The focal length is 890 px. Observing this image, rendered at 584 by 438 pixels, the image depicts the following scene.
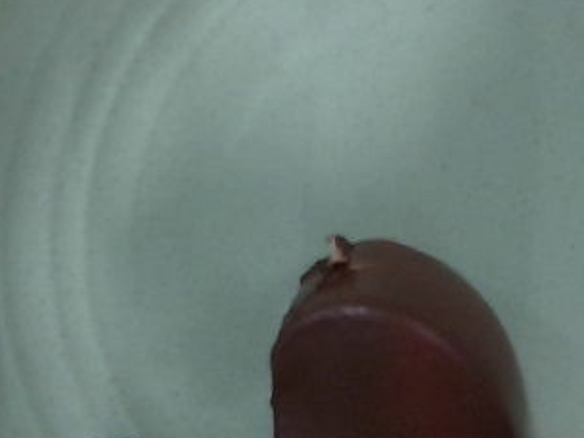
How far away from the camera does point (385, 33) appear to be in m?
0.156

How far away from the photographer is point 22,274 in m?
0.163

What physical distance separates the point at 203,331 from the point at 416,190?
50 mm

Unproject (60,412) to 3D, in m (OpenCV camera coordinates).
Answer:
(-0.044, 0.036, 0.173)

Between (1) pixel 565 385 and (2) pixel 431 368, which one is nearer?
(2) pixel 431 368

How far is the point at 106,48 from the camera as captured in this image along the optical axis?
5.97 inches

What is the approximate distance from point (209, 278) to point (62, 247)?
0.092 ft

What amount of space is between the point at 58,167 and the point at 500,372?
3.31 inches

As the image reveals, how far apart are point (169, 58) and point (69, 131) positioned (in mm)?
22

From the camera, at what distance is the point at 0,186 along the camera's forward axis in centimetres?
15.4

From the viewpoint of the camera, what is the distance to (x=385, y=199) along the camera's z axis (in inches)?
6.55

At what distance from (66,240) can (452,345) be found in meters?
0.074

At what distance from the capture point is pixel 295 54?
0.158 m

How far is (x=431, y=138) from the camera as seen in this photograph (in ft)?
0.532

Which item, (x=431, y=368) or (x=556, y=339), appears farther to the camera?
(x=556, y=339)

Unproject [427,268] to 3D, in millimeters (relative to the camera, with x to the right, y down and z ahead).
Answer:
(23, 9, 154)

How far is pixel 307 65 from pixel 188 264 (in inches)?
1.77

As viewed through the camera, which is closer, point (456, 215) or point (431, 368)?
point (431, 368)

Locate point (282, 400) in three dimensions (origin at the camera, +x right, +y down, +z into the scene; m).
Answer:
(-0.001, 0.028, 0.141)

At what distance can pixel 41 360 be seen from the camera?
16.9cm

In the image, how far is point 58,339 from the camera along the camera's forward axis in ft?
0.560
